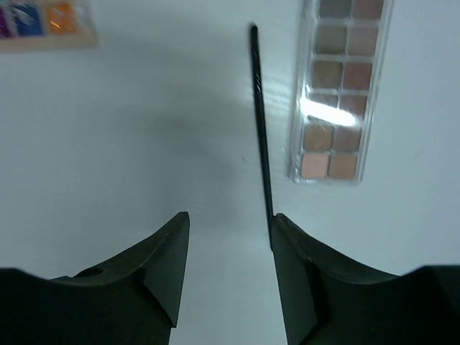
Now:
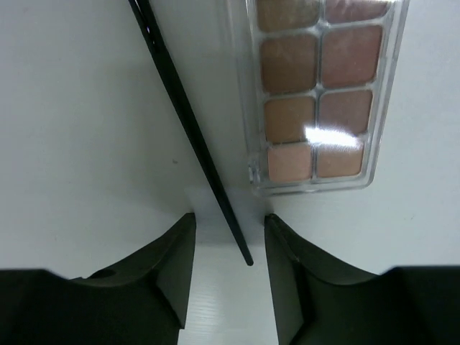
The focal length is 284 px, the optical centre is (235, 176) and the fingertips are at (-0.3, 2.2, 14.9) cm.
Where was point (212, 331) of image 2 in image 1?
[216, 329]
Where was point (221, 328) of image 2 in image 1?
[225, 325]
